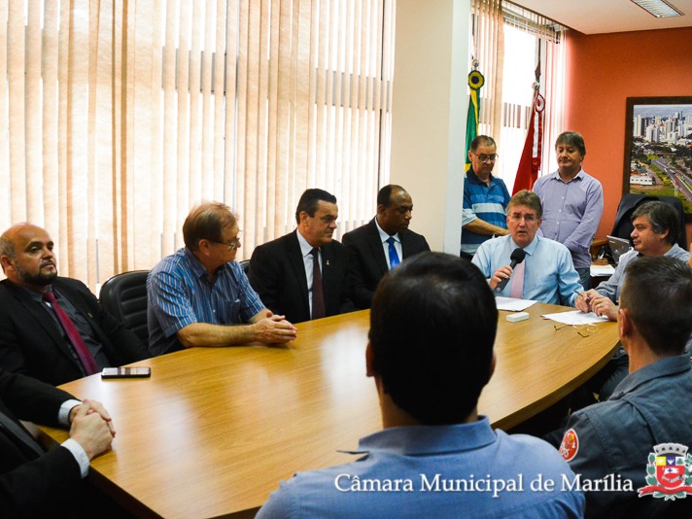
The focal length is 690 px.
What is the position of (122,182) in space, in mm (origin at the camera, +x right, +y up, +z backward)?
(-1269, 440, -3883)

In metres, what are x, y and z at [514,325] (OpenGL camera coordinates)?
(0.85, -0.33, -3.48)

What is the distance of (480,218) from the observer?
5.42 metres

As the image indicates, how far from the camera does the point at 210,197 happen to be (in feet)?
14.3

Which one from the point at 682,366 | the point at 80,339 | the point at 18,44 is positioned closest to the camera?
the point at 682,366

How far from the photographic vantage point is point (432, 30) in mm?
5067

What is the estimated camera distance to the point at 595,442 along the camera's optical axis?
168cm

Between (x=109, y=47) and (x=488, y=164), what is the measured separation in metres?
2.86

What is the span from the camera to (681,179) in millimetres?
7824

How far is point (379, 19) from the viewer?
5.51 metres

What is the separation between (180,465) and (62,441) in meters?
0.38

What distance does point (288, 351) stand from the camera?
9.14 feet

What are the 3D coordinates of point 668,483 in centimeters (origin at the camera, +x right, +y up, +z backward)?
(70, -49, -151)

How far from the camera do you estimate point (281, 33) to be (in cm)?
468

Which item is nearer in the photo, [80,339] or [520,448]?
[520,448]

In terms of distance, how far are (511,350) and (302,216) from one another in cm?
144

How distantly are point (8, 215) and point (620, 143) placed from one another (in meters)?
7.04

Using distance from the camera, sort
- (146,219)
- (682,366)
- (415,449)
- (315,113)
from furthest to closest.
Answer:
(315,113) → (146,219) → (682,366) → (415,449)

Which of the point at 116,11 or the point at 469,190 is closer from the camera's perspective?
the point at 116,11

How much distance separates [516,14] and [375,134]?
2.76 meters

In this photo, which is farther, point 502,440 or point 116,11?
point 116,11

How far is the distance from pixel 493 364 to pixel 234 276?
236 cm

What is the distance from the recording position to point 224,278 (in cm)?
320
